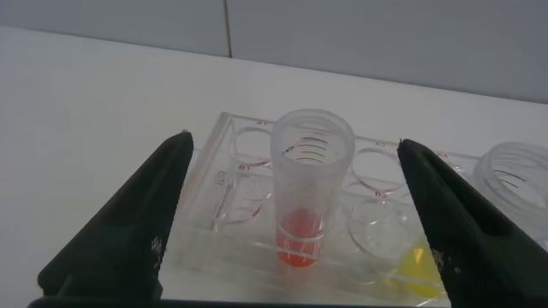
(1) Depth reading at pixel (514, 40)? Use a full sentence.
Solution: Seen from the camera, pixel (514, 40) lies at a depth of 0.271 m.
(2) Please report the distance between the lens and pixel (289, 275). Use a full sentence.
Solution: The distance between the lens and pixel (289, 275) is 0.183 m.
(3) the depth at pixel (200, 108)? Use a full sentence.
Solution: Along the camera's viewing axis, pixel (200, 108) is 0.292 m out.
